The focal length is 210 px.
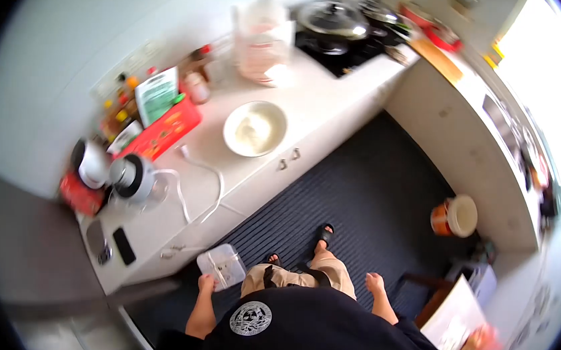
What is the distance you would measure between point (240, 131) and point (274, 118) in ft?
0.414

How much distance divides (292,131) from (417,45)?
0.973m

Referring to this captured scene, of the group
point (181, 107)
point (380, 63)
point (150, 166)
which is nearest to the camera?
point (150, 166)

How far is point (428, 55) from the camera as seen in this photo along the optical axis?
818 mm

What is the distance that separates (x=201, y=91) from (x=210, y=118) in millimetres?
123

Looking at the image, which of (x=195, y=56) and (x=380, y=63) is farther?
(x=380, y=63)

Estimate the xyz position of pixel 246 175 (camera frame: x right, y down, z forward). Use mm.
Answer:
(-118, 1, 715)

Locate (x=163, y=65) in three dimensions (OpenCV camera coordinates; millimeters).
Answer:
(-477, -442, 645)

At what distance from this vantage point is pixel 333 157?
1469 mm

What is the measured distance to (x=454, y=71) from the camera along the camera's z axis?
76.9 centimetres

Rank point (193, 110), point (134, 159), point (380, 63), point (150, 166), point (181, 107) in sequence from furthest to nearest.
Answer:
point (380, 63), point (193, 110), point (181, 107), point (150, 166), point (134, 159)

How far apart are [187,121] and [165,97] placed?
162 millimetres

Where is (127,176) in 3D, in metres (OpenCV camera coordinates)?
(-0.459, 0.004, 0.491)

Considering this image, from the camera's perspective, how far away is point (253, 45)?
58.0 centimetres

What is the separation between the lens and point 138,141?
0.615 meters

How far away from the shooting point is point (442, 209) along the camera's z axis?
3.860ft

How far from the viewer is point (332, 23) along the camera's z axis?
2.447 ft

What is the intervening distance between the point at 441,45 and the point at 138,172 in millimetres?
1870

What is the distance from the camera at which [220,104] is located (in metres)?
0.793

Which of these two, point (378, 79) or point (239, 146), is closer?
point (239, 146)

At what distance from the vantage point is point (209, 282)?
61.2 centimetres

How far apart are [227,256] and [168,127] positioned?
0.822 meters
